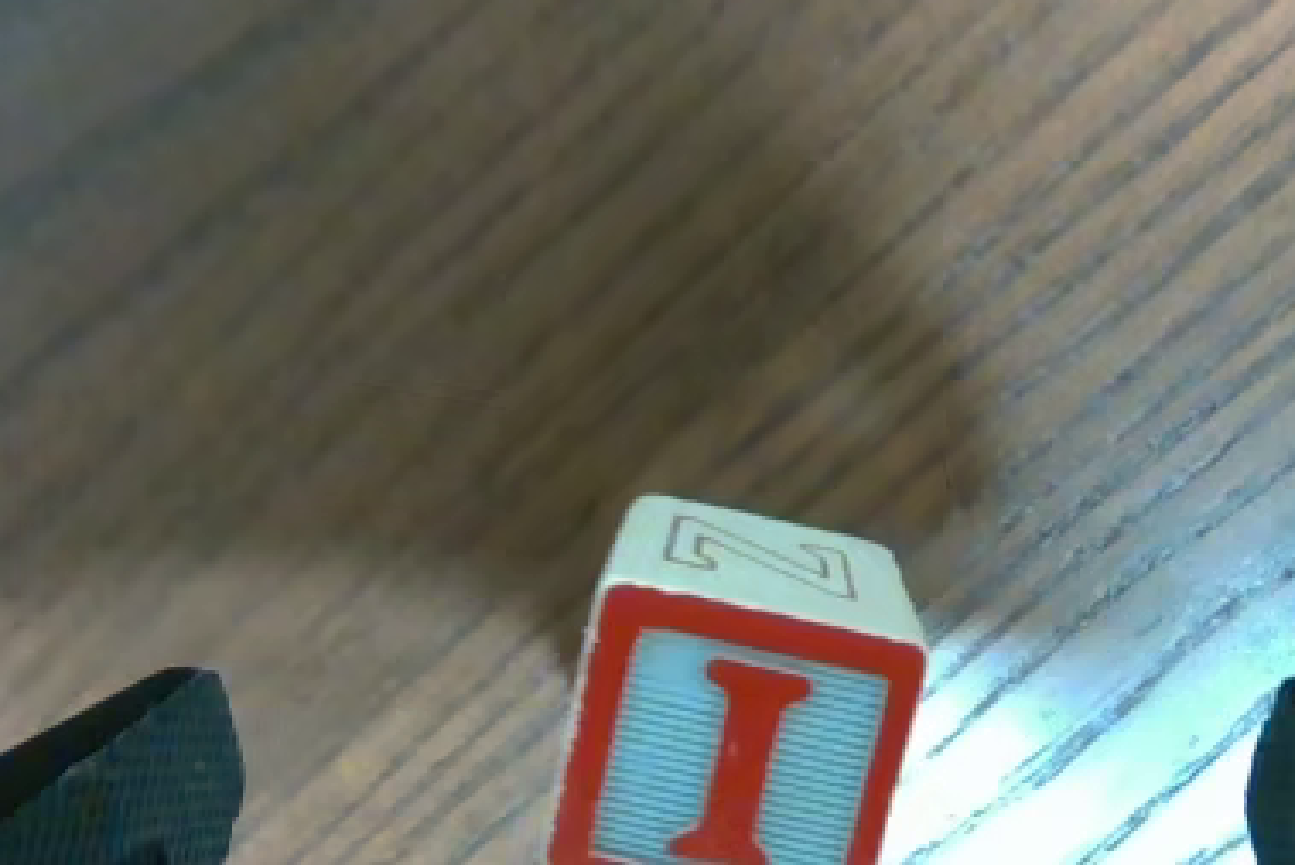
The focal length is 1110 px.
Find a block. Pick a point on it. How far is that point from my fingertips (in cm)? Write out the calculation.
Where the fingertips would meet: at (722, 733), depth ≈ 9.5 cm
Block: at (750, 658), depth ≈ 9.6 cm
Ahead = object depth − fingertip depth = 9.6 − 9.5 = 0.1 cm
Right of the fingertips ≈ 0.2 cm
Down from the fingertips ≈ -0.6 cm
Total distance = √(ahead² + right² + down²) = √(0.1² + 0.2² + (-0.6)²) = 0.6 cm
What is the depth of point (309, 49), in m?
0.122
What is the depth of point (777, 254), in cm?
12.4
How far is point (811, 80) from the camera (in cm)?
12.2
